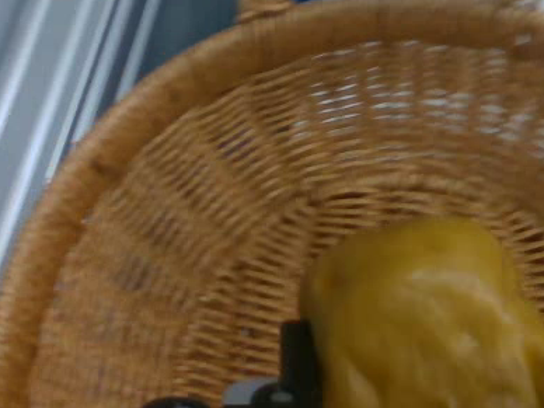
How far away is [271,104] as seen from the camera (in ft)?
1.136

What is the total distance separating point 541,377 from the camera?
154 mm

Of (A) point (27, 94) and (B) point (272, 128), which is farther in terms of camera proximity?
(A) point (27, 94)

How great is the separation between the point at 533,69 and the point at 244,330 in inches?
6.00

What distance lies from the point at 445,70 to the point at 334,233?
8.0cm

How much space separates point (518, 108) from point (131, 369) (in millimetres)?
184

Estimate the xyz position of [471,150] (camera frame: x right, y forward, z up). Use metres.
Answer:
(0.082, 0.348, 0.022)

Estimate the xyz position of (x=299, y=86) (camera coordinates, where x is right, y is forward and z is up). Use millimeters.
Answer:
(11, 345, 48)

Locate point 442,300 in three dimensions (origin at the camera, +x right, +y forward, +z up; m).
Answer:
(0.031, 0.156, -0.018)

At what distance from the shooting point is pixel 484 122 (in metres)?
0.342

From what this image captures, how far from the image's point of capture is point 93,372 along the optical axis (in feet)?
1.071

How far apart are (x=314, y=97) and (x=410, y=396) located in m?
0.213

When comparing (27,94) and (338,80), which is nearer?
(338,80)

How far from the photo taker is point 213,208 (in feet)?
1.159

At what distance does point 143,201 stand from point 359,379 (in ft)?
0.655

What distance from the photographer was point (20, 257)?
30.4cm

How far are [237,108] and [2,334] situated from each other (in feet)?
0.411

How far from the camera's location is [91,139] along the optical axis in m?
0.317

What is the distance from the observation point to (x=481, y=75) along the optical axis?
0.333 metres

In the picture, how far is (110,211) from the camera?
332 millimetres
